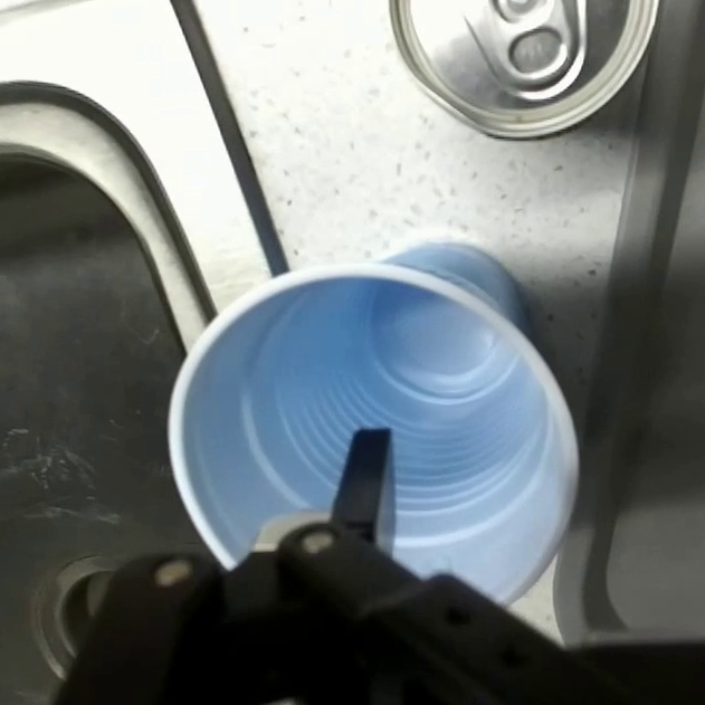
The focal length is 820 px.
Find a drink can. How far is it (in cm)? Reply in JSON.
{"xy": [464, 73], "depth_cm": 16.6}
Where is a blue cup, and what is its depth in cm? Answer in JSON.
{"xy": [453, 441], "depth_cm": 27.1}
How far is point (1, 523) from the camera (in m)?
0.499
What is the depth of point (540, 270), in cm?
28.4
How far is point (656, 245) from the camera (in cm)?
26.3
